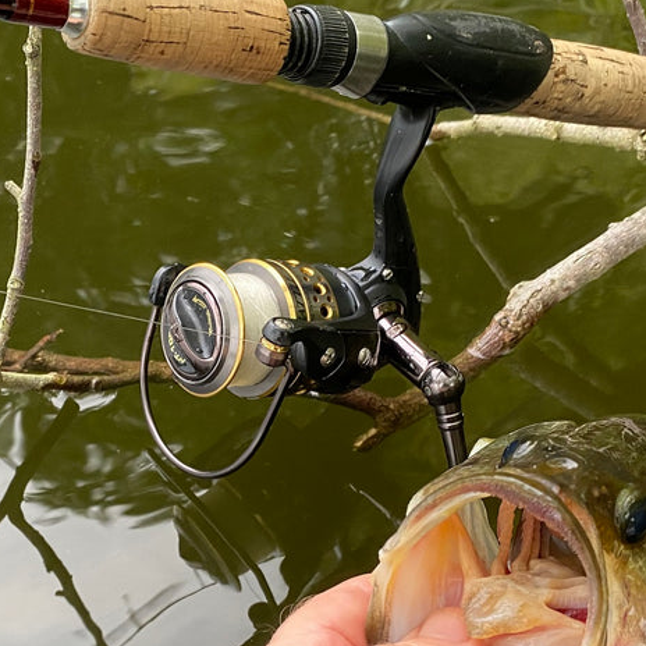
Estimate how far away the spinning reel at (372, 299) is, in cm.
41.1
